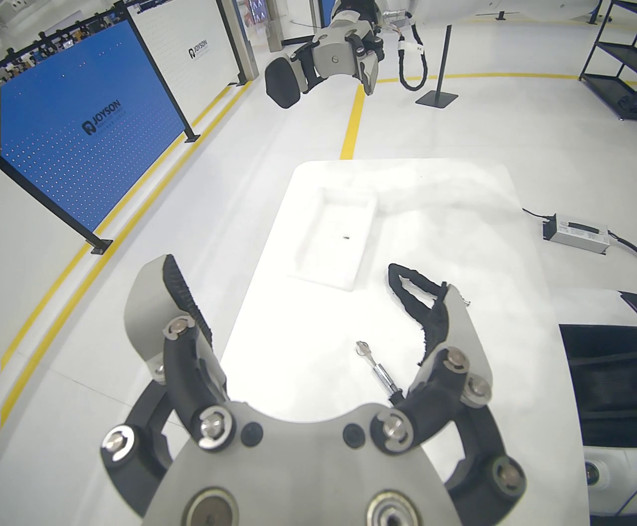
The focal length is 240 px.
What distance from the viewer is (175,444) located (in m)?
0.92

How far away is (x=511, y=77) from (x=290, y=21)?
3.58m

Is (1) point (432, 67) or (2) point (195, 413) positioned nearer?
(2) point (195, 413)

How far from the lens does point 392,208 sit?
600mm

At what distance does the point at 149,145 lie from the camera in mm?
2071

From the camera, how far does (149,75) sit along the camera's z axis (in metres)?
1.97

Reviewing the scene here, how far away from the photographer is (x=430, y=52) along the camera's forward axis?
8.886ft

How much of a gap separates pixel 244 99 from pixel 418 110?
2.12m

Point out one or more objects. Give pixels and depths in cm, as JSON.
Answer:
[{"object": "lock", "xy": [414, 295], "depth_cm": 46.8}, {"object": "small key", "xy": [362, 347], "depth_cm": 41.8}]

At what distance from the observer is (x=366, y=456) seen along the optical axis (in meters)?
0.05

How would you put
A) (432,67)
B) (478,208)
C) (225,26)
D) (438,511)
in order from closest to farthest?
(438,511) < (478,208) < (432,67) < (225,26)

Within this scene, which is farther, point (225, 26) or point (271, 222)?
point (225, 26)

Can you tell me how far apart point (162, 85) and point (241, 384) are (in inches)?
111.01

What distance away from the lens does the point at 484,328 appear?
1.338 ft

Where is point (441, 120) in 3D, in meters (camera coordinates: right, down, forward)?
(1.117, -1.197, 1.879)

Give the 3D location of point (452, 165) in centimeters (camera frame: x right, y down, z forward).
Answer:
(41.1, -28.5, 64.9)

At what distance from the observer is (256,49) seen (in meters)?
3.96

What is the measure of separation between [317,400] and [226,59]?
13.020 ft
